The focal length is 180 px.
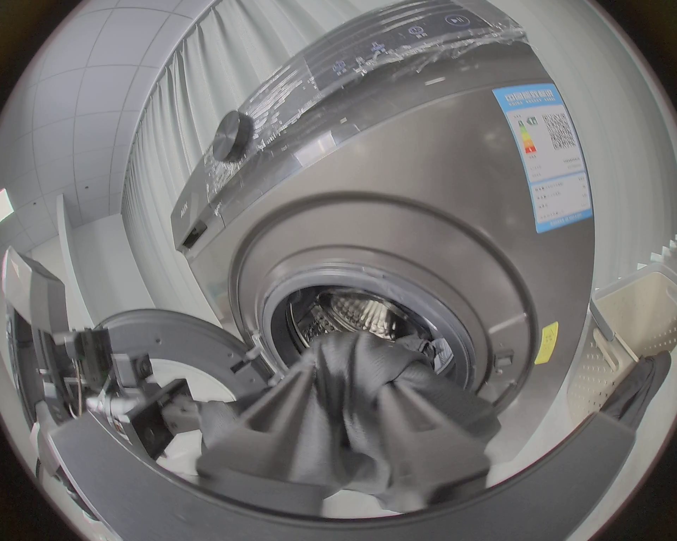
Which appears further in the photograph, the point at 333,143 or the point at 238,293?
the point at 238,293

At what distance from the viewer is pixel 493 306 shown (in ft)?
0.453

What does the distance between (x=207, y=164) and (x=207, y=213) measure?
0.236ft

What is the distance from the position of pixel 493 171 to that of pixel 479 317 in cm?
13.1

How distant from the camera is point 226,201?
20.5 centimetres

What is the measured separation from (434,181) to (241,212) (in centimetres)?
20.9

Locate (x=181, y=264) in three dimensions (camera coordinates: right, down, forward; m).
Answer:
(-1.495, -0.052, 1.405)

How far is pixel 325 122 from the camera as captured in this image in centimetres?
12.7

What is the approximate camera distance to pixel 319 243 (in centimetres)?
19.0

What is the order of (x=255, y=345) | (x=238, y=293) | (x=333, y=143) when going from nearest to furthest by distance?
1. (x=333, y=143)
2. (x=238, y=293)
3. (x=255, y=345)

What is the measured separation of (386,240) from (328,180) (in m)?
0.074

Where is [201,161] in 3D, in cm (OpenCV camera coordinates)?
(-20.7, -16.4, 21.0)

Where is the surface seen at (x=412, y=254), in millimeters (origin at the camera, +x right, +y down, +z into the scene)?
(65, -13, 155)

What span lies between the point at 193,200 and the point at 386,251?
0.303 meters

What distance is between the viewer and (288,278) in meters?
0.220

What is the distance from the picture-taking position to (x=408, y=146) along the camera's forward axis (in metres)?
0.115

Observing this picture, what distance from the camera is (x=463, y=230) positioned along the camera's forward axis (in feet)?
0.409

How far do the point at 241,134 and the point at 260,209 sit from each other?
0.085 m

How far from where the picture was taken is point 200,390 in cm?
24.2

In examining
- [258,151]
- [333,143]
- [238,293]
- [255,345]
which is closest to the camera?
[333,143]

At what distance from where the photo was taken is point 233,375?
0.931 feet

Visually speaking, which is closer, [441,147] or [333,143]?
[441,147]
